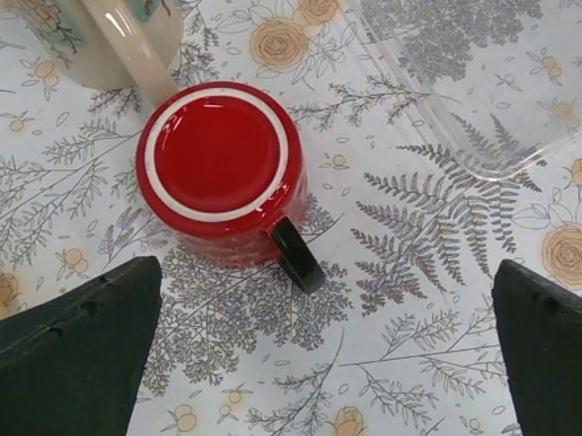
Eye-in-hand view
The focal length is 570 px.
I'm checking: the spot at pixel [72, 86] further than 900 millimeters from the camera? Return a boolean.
False

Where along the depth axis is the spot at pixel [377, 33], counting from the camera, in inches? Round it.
Approx. 15 inches.

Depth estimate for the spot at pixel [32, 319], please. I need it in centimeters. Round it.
Approx. 10 centimeters.

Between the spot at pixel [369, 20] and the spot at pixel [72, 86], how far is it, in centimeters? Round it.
Approx. 21 centimeters.

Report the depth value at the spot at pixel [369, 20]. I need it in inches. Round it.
Approx. 15 inches.

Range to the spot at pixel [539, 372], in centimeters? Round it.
Approx. 11 centimeters.

